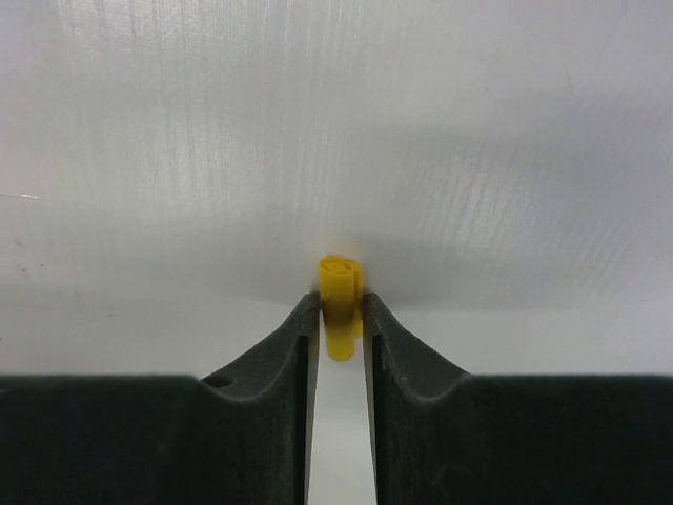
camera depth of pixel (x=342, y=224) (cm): 13.1
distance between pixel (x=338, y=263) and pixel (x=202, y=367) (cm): 7.8
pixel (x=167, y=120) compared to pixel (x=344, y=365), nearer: pixel (x=167, y=120)
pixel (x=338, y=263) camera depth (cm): 13.6
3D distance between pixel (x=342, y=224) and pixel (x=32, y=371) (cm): 14.8
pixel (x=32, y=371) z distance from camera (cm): 17.1
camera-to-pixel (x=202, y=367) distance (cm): 16.8
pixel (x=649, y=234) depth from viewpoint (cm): 13.2
